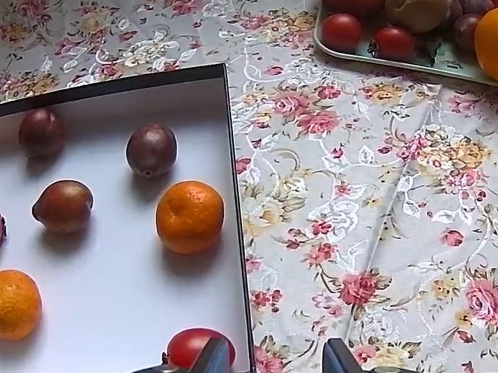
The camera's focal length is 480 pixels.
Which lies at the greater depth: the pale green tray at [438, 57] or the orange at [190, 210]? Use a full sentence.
In terms of distance to the camera, between the pale green tray at [438, 57] and the orange at [190, 210] the larger belongs to the pale green tray.

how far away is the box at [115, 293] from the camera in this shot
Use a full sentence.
Seen from the camera, the box at [115, 293] lies at a depth of 10.8 in.

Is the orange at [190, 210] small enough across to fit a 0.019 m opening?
no

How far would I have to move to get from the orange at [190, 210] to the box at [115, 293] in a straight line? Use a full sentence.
As the crow flies, the orange at [190, 210] to the box at [115, 293] is 2.8 in.

